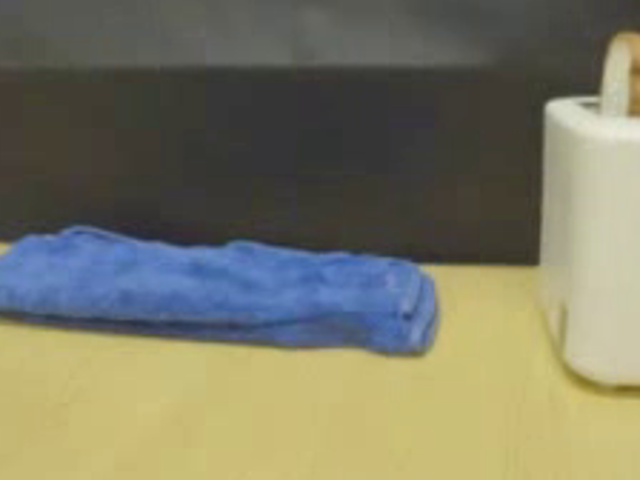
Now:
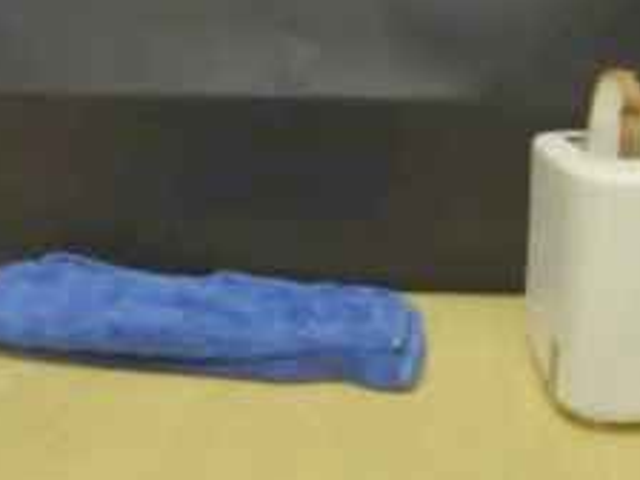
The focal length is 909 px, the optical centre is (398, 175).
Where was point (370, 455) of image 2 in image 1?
[377, 421]
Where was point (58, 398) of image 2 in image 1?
[68, 364]
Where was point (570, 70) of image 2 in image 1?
[583, 36]
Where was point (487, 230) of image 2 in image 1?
[502, 200]
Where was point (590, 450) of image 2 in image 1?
[598, 414]
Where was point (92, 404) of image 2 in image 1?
[101, 369]
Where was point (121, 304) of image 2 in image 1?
[135, 274]
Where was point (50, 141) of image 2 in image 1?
[68, 117]
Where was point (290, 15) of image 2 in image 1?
out of view
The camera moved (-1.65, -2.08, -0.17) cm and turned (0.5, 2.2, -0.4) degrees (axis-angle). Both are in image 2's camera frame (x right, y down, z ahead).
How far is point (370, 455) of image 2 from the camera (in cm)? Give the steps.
In image 1: (377, 421)
Lens distortion: too large to triangulate
Estimated depth ≈ 46.8 cm
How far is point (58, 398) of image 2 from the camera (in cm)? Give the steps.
In image 1: (68, 364)
Lens distortion: too large to triangulate
Estimated depth ≈ 52.6 cm
